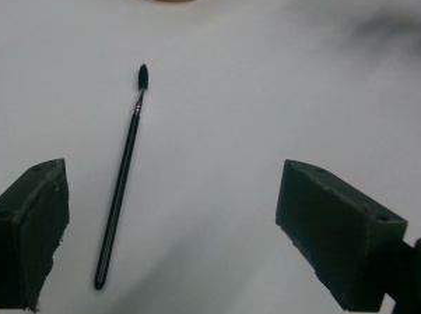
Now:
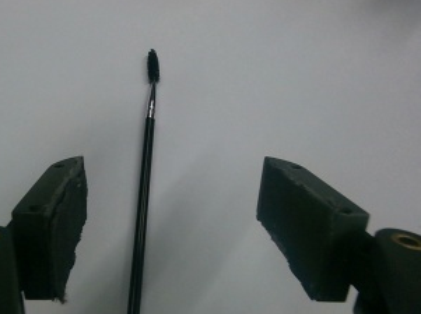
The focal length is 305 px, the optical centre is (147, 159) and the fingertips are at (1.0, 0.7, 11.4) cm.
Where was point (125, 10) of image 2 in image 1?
[125, 34]
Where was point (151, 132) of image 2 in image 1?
[135, 127]
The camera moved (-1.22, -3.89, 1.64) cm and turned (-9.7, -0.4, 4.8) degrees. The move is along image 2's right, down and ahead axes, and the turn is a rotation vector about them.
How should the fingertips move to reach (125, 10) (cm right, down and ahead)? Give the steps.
Same point in image 1: (125, 34)
Lens distortion: small
Corrected for the turn = (125, 34) rotated by (9.7, 0.4, -4.8) degrees = (112, -29)
Shift in y = -29 − 10 = -39 px
Pixels from centre = -29 − 159 = -188 px
Depth = (focal length × move down − pixels from centre × move ahead) ÷ shift = (305 × (-3.89) − (-188) × 1.64) ÷ (-39) = (-1186.45 − (-308.32)) ÷ (-39) = -878.13 ÷ (-39) = 22.5 cm
Right of the camera ≈ -1.6 cm
Down from the camera ≈ -11.2 cm
From the fingertips = (right, down, depth) − fingertips = (-1.6, -11.2, 22.5) − (1.0, 0.7, 11.4) = (-2.6, -11.9, 11.1) cm
Between the fingers? no
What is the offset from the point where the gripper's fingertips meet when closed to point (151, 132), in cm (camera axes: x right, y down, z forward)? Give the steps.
Same point in image 1: (135, 127)
Lens distortion: small
Corrected for the turn = (135, 127) rotated by (9.7, 0.4, -4.8) degrees = (132, 74)
Shift in y = 74 − 132 = -58 px
Pixels from centre = 74 − 159 = -85 px
Depth = (focal length × move down − pixels from centre × move ahead) ÷ shift = (305 × (-3.89) − (-85) × 1.64) ÷ (-58) = (-1186.45 − (-139.4)) ÷ (-58) = -1047.05 ÷ (-58) = 18.1 cm
Right of the camera = (x − centre x) × depth ÷ focal length = (151 − 147) × 18.1 ÷ 305 = 0.2 cm
Down from the camera = (y − centre y) × depth ÷ focal length = (132 − 159) × 18.1 ÷ 305 = -1.6 cm
From the fingertips = (right, down, depth) − fingertips = (0.2, -1.6, 18.1) − (1.0, 0.7, 11.4) = (-0.8, -2.3, 6.7) cm
Between the fingers? no
